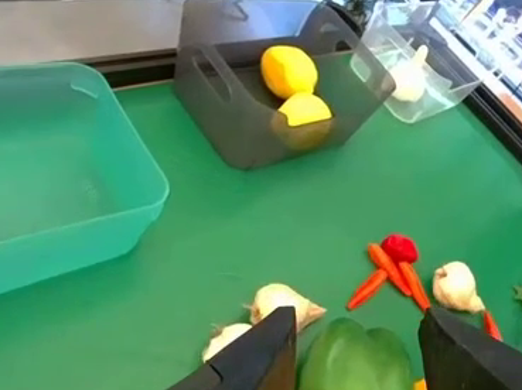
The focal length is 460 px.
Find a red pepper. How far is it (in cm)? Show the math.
Location: (399, 245)
Endpoints: (388, 236), (413, 261)
Size in the image = √((413 − 388)² + (261 − 236)²) = 35 px
True size ≈ 3.4 cm
Distance from the camera = focal length × true size ÷ size in the image = 460 × 3.4 ÷ 35 = 44.7 cm
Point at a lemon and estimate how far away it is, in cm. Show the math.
Location: (289, 67)
Endpoints: (263, 76), (314, 64)
Size in the image = √((314 − 263)² + (76 − 64)²) = 52 px
True size ≈ 5.6 cm
Distance from the camera = focal length × true size ÷ size in the image = 460 × 5.6 ÷ 52 = 49.5 cm
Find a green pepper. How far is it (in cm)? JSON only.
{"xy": [358, 370], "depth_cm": 28.3}
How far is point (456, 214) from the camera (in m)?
0.543
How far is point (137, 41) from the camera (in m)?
1.682
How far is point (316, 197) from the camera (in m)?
0.448
